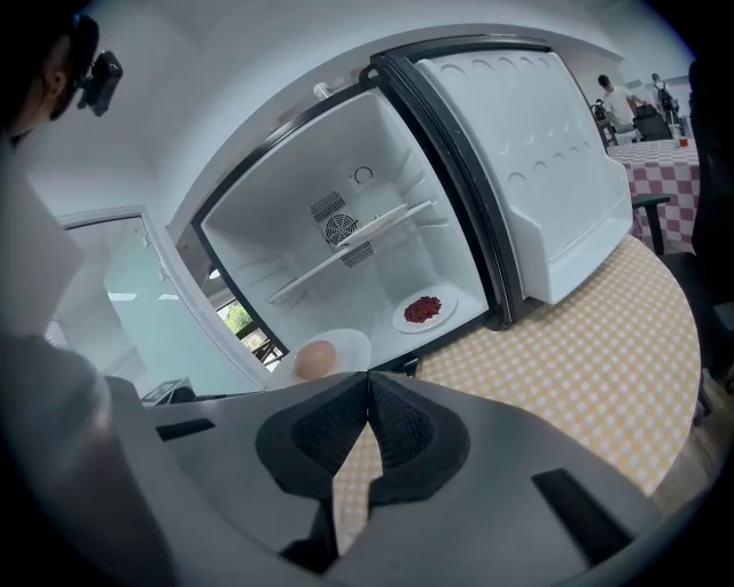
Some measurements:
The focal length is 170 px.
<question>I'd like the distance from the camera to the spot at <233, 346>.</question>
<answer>116.7 cm</answer>
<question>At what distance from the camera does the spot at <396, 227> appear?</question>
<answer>44.1 cm</answer>
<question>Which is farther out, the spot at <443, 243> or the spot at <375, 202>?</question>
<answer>the spot at <375, 202></answer>
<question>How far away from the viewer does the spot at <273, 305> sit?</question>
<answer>33.0 cm</answer>
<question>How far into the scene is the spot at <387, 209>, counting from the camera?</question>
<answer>41.5 cm</answer>
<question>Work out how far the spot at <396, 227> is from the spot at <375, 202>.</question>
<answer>8.5 cm</answer>
